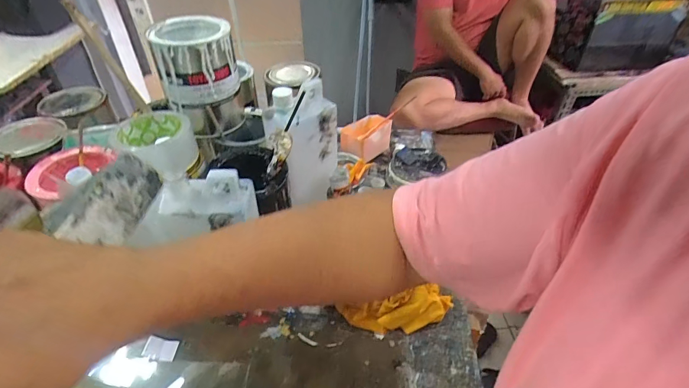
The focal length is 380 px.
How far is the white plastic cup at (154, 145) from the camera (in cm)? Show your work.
Opposite edges: (111, 145), (197, 145)
True span ≈ 11.5 cm
Apparent span = 197 - 111 = 86 px
Depth = focal length * true span / apparent span = 380 * 11.5 / 86 = 50.8 cm
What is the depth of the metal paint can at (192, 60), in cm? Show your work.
Opposite edges: (153, 60), (236, 60)
True span ≈ 11.6 cm
Apparent span = 236 - 153 = 83 px
Depth = focal length * true span / apparent span = 380 * 11.6 / 83 = 53.1 cm
